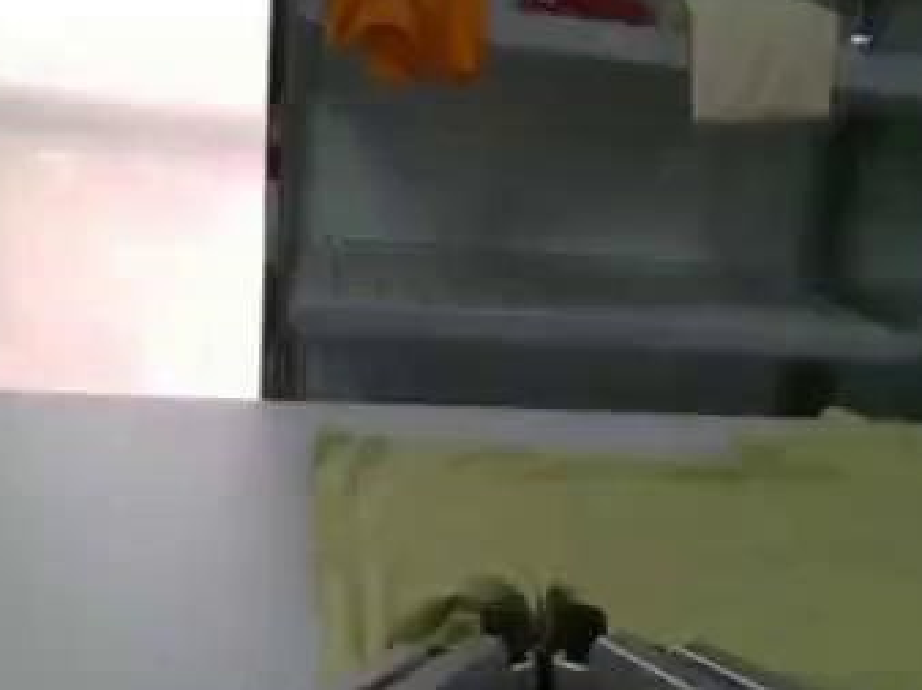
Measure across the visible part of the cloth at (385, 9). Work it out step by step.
Physical span ≈ 18.4 cm
Opposite edges: (325, 9), (484, 9)
Span in the image = 484 - 325 = 159 px
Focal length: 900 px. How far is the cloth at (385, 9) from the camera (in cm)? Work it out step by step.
Distance from the camera = focal length · physical span / span in the image = 900 · 18.4 / 159 = 104.2 cm
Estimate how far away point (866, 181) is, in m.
1.51
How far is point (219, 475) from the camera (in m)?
0.49
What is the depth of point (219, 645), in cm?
34.4
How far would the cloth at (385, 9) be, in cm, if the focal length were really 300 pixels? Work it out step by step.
Distance from the camera = focal length · physical span / span in the image = 300 · 18.4 / 159 = 34.7 cm
